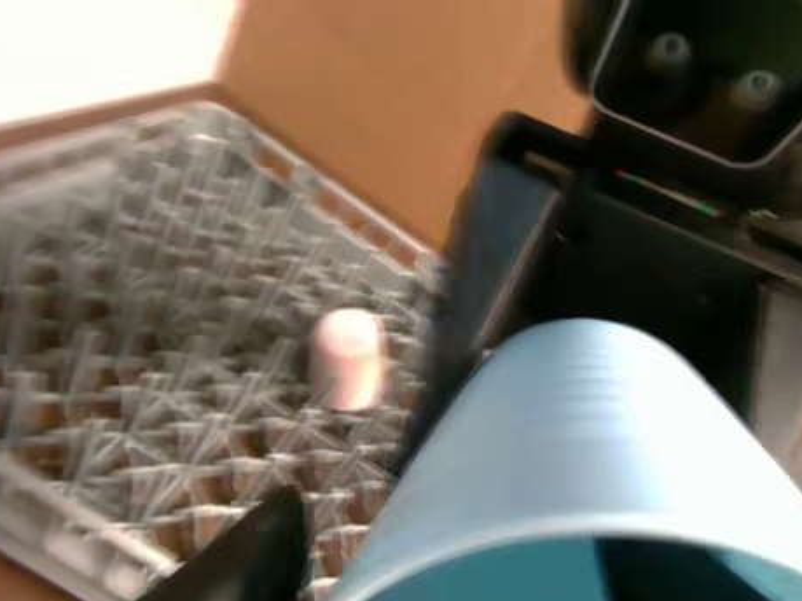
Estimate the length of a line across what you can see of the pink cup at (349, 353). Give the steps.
Physical size ≈ 10.2 cm
Edges: (349, 308), (349, 411)
Size in pixels = 411 - 308 = 103 px
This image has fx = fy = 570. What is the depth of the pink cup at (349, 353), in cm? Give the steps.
Depth = focal length · physical size / size in pixels = 570 · 10.2 / 103 = 56.4 cm
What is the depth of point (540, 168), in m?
0.135
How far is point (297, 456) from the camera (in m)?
0.511
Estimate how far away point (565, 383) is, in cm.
9.2
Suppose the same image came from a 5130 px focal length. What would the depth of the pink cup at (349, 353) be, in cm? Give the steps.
Depth = focal length · physical size / size in pixels = 5130 · 10.2 / 103 = 508.0 cm
